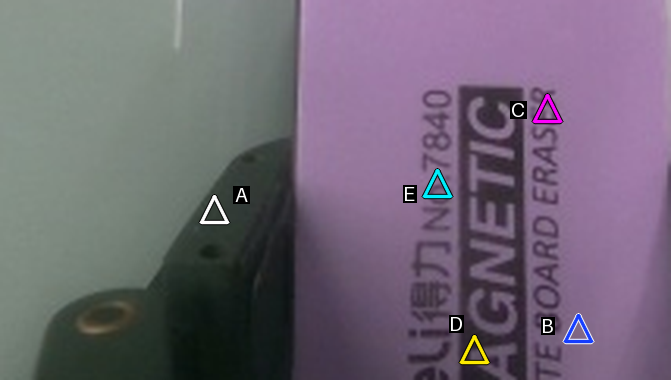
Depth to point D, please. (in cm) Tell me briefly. Depth: 7.4 centimetres.
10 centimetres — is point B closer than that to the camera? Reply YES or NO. YES.
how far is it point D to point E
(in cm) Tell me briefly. Just about 1.9 centimetres.
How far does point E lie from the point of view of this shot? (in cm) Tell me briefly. Estimated at 7.6 centimetres.
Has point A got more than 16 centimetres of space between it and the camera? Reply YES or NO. NO.
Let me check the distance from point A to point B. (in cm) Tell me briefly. approx 4.3 centimetres
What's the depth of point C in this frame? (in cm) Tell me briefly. That's 7.6 centimetres.
